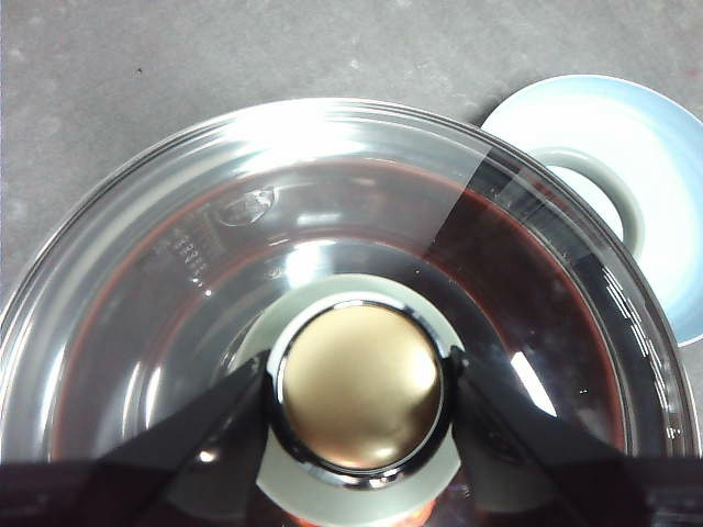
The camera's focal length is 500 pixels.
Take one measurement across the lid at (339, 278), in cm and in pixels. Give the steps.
Actual size ≈ 22.9 cm
Endpoints: (24, 282), (641, 276)
Apparent size = sqrt((641 - 24)^2 + (282 - 276)^2) = 617 px
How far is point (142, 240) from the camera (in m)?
0.201
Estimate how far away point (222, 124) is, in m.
0.205
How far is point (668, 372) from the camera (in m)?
0.186
